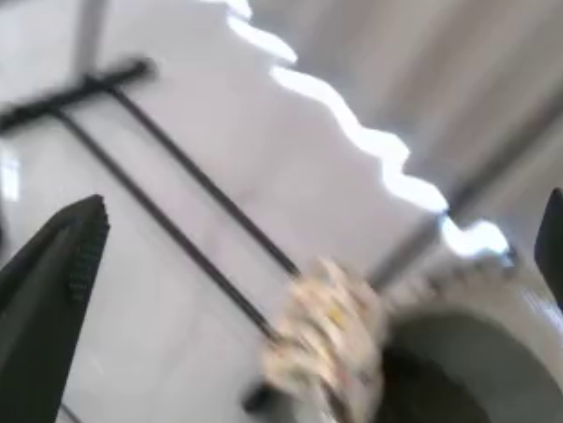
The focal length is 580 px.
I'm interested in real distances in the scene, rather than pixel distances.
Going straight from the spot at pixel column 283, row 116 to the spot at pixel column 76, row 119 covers 1.6 feet.
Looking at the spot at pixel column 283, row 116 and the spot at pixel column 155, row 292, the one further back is the spot at pixel column 283, row 116.
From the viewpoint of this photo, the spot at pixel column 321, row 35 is 4.8 feet away.
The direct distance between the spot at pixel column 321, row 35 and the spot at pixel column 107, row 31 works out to 1.7 feet.
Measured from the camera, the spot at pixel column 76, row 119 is 4.0 feet away.
